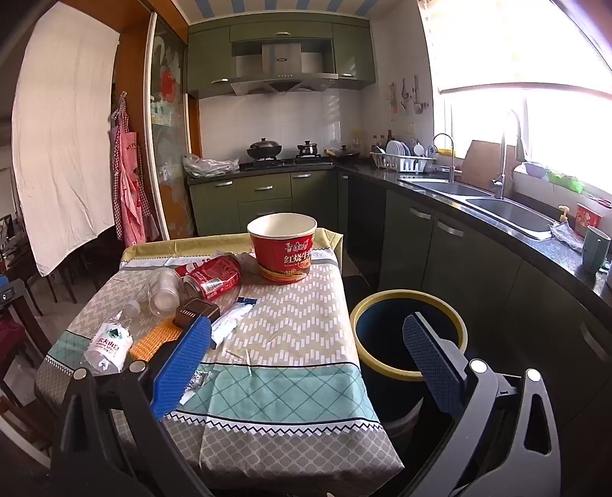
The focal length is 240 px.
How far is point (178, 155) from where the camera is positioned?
160.6cm

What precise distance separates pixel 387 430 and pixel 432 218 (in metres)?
0.715

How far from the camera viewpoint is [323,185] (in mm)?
1963

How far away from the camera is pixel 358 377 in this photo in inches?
10.49

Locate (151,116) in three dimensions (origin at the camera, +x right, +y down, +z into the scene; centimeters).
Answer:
(-99.1, -88.7, 110.3)

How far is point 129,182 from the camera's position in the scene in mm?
1141

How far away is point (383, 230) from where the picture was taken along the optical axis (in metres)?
1.220

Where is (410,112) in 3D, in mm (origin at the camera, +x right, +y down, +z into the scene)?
(853, -1110, 1497)

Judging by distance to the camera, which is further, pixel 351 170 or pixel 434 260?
pixel 351 170

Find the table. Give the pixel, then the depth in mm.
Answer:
[291,325], 357 mm

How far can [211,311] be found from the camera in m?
0.342

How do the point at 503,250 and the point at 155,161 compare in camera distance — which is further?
the point at 155,161

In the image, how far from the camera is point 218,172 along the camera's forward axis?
1875 mm

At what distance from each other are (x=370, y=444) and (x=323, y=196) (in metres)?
1.954

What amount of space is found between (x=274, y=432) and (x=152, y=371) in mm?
205

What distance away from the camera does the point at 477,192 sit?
91.3 cm

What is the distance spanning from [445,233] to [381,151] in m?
1.071

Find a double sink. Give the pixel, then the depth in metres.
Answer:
[478,199], 0.753 metres
